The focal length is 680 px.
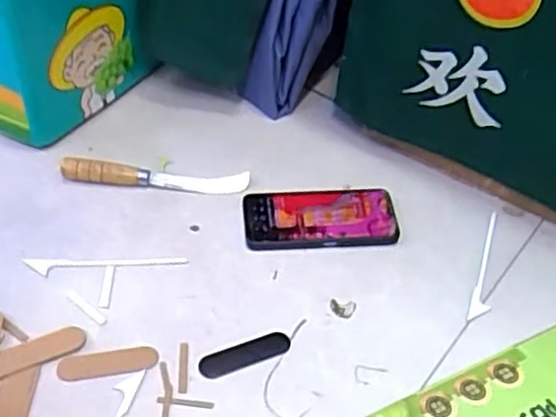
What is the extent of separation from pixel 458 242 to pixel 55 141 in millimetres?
475

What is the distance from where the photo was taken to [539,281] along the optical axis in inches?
27.19

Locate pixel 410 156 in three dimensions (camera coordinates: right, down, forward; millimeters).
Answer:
(157, -60, 807)

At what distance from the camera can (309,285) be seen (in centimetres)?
67.7

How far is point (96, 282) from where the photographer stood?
67.0 cm

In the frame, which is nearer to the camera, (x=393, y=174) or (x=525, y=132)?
(x=525, y=132)

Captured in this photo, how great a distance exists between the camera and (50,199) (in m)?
0.74

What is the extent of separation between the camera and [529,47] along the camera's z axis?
652 mm

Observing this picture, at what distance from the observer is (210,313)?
0.64 m

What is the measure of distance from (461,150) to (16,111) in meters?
0.50

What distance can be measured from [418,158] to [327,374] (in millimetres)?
308

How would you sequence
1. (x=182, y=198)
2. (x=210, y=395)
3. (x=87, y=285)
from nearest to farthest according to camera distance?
(x=210, y=395)
(x=87, y=285)
(x=182, y=198)

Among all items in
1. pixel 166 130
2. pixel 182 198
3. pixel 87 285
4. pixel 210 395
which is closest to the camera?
pixel 210 395

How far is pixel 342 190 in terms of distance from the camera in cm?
76.4

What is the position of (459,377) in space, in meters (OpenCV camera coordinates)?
(0.167, 0.155, 0.605)

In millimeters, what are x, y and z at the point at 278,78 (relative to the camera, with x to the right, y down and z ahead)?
(1, -156, 843)

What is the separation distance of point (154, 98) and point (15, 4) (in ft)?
0.73

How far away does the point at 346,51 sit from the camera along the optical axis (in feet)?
2.55

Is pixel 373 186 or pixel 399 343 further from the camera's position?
pixel 373 186

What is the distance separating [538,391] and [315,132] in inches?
15.94

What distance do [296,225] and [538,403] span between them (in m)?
0.30

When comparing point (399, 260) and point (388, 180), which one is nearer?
point (399, 260)

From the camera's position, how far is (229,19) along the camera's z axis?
79.4 centimetres
